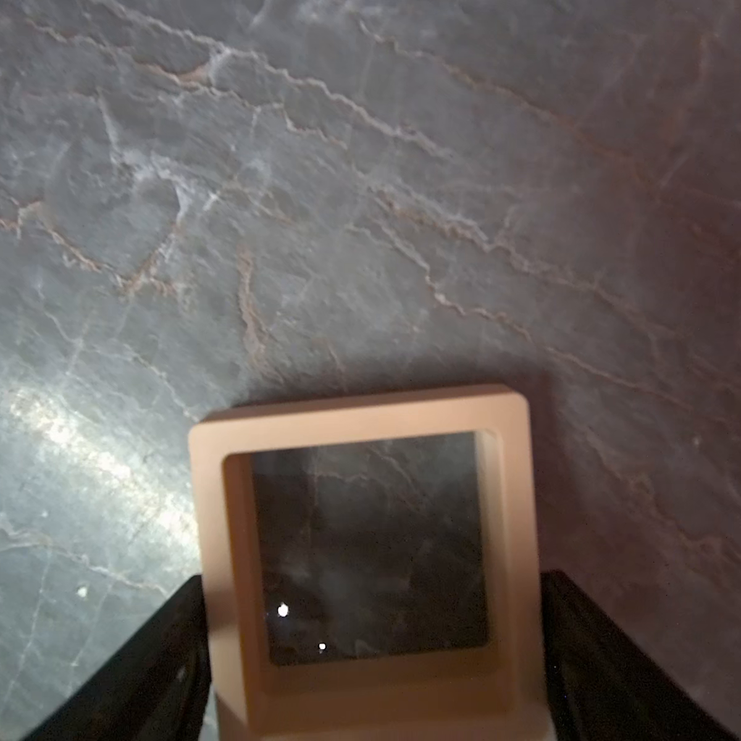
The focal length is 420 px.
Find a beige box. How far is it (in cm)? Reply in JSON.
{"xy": [471, 693], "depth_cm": 9.2}
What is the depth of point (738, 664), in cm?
10.7
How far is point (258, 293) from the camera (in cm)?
10.2
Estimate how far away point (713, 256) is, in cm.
10.3
